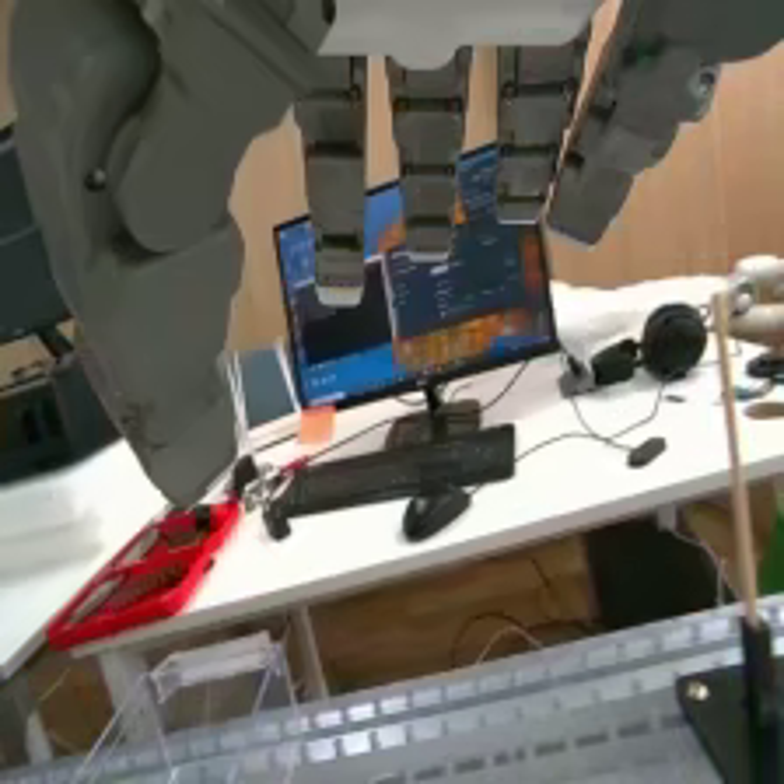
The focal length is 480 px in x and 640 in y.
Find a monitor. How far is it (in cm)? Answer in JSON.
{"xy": [414, 323], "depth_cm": 98.5}
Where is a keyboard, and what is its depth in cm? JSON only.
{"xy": [484, 456], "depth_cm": 78.9}
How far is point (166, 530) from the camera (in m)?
0.913
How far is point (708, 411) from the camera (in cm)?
73.8
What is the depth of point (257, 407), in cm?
247.8
